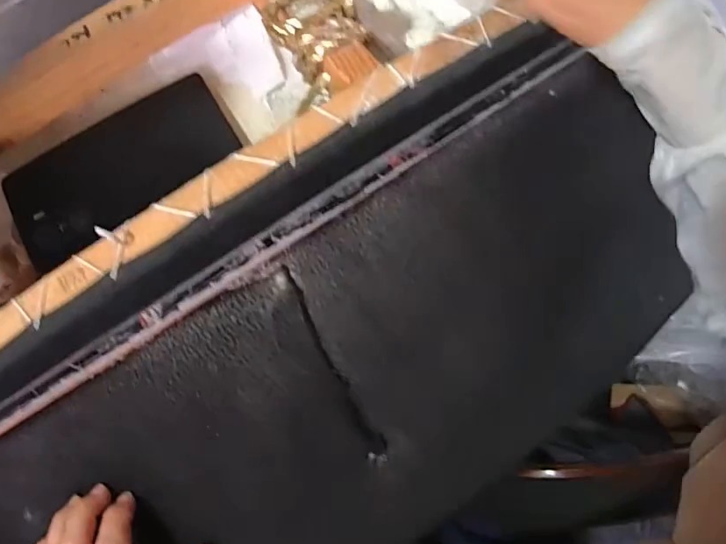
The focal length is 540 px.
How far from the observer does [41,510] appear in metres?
0.30

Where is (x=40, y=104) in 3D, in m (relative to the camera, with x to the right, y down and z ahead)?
(-0.204, -0.098, 0.282)

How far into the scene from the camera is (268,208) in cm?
26.7

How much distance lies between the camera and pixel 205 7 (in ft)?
1.02

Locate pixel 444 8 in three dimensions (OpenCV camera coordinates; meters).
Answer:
(0.064, -0.201, 0.375)

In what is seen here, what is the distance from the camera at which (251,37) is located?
0.35 metres

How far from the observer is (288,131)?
0.875 ft

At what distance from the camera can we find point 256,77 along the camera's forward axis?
13.92 inches

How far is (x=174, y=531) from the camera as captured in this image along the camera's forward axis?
1.036ft

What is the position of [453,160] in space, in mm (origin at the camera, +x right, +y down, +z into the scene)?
(64, -77, 368)

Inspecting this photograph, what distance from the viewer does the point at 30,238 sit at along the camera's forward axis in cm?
30.2

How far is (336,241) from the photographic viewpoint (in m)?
0.35
